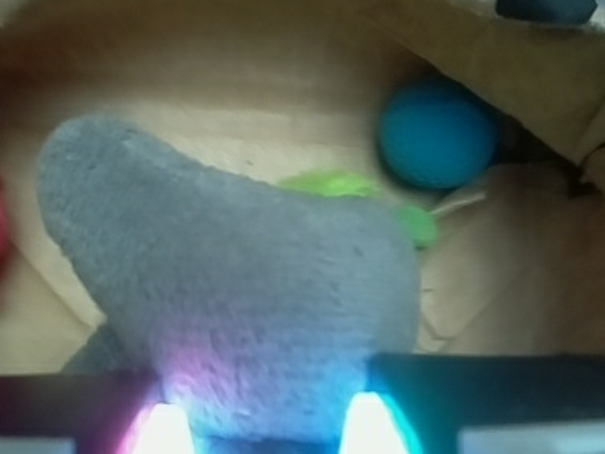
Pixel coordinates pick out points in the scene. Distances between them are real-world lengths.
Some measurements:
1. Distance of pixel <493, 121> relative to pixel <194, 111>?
10.6 centimeters.
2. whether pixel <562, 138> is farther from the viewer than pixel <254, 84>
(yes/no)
No.
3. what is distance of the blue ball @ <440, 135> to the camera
18.6 centimeters.
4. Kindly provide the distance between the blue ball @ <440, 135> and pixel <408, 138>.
1.1 centimeters.
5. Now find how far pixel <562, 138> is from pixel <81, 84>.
16.0 centimeters.
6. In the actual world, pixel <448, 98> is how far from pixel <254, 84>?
7.0 centimeters.
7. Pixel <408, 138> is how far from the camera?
19.0 centimeters.
